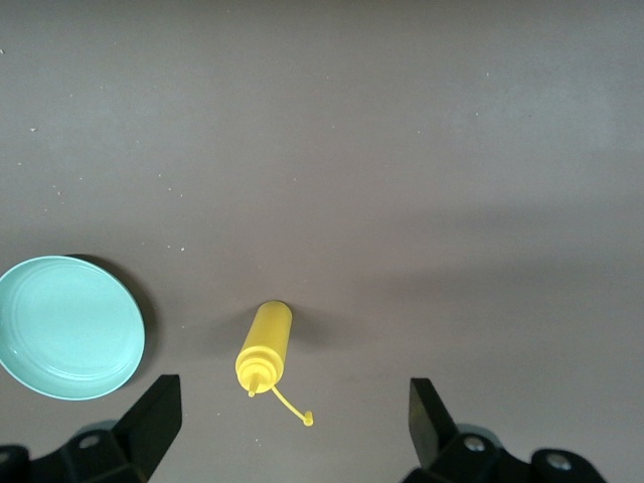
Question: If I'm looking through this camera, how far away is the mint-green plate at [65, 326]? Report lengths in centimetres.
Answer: 51.2 cm

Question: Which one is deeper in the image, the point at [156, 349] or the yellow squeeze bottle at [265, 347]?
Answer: the point at [156, 349]

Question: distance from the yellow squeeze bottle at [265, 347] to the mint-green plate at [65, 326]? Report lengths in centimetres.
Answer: 31.2 cm

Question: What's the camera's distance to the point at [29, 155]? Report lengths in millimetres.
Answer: 469 mm

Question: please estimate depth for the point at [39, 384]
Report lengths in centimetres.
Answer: 51.4 cm

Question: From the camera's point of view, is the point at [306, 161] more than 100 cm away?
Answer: no

